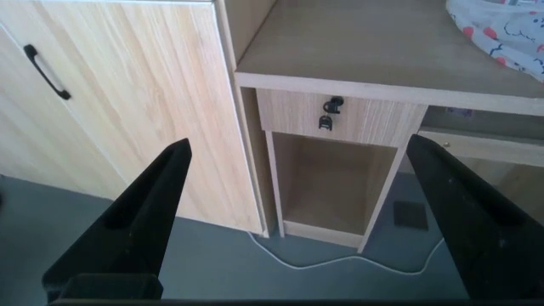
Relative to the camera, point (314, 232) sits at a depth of 88.7 centimeters.
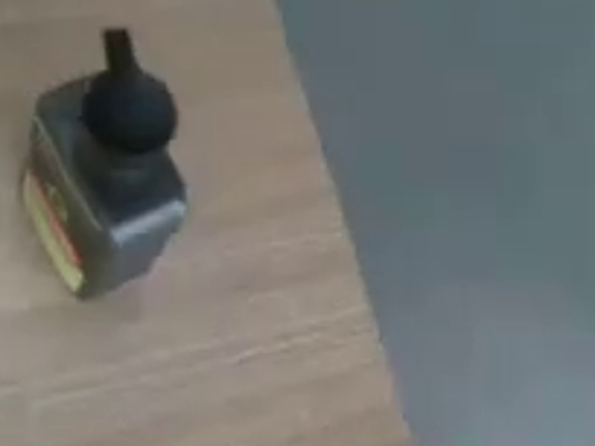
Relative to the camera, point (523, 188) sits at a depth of 150.9 centimeters.
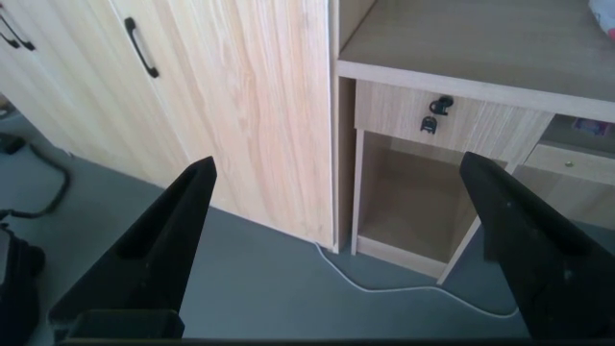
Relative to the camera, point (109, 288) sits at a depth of 7.3 centimeters.
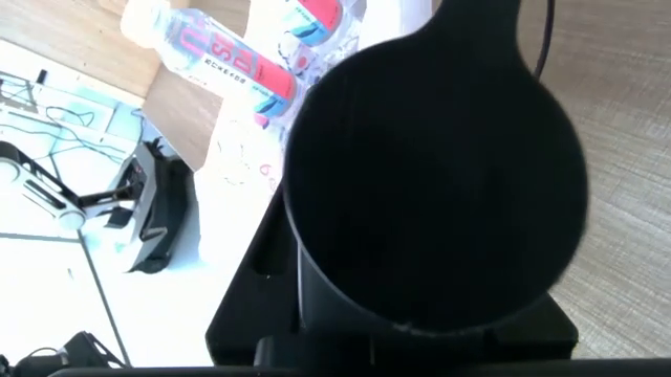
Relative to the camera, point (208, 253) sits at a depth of 35.9 centimeters.
